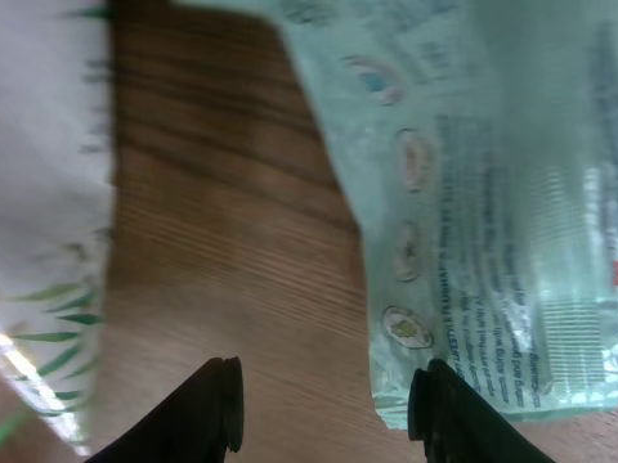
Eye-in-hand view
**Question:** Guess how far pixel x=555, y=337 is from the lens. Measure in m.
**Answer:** 0.095 meters.

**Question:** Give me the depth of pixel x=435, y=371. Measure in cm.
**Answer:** 8.3 centimeters.

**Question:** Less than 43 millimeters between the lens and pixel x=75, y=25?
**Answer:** No.

